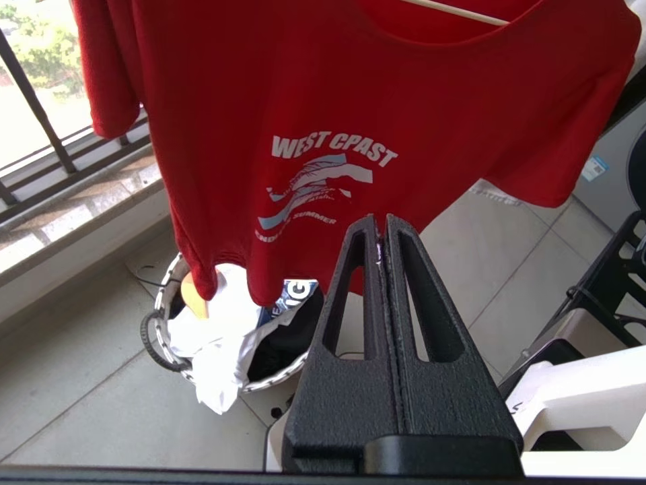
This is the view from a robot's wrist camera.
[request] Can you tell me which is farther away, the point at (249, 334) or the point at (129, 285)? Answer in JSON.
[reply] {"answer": "point at (129, 285)"}
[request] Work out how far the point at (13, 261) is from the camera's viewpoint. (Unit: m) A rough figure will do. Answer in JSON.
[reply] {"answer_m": 0.97}
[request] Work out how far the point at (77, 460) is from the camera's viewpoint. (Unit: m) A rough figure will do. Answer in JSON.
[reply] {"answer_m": 1.08}
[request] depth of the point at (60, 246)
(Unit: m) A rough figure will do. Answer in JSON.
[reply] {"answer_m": 1.04}
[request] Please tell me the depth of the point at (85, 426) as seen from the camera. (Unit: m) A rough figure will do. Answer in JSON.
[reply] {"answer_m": 1.11}
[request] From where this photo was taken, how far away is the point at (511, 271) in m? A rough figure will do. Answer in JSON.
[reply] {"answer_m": 1.51}
